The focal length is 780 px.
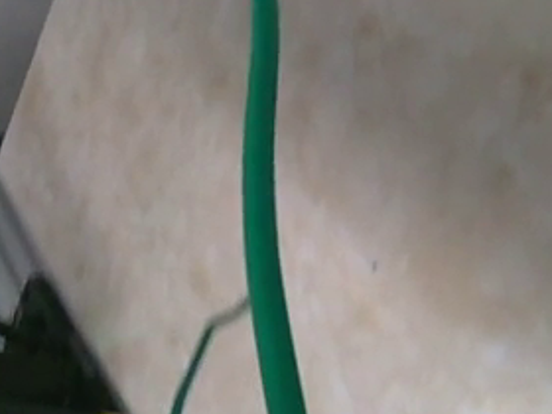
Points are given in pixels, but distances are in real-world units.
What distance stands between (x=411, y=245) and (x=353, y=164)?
0.051 metres

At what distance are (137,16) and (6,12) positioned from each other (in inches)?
8.88

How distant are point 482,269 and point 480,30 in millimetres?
95

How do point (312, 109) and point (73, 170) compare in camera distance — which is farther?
point (73, 170)

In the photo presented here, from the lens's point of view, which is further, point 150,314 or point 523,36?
point 150,314

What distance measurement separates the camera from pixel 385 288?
323 millimetres

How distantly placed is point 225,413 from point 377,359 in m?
0.108

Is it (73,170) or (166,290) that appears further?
(73,170)

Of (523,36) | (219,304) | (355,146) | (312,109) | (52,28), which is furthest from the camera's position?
(52,28)

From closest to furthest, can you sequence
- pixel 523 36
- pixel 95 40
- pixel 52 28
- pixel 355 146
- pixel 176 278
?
1. pixel 523 36
2. pixel 355 146
3. pixel 176 278
4. pixel 95 40
5. pixel 52 28

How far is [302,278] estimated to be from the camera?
36.4cm

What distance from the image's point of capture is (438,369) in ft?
0.972

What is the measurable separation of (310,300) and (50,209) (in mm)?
303

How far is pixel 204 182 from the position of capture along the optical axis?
0.438 metres

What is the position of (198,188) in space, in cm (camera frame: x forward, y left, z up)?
(44.3, 4.3, 1.1)

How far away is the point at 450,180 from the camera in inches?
11.98

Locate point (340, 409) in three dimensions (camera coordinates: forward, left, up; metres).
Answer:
(0.333, -0.028, -0.087)

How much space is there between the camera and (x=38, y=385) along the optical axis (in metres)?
0.488

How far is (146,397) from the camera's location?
1.485 ft

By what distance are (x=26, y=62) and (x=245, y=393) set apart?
0.465m

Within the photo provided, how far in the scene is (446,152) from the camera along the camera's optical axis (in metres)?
0.308

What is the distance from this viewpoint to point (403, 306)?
0.314m

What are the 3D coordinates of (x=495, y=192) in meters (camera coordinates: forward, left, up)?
(0.287, -0.083, 0.006)
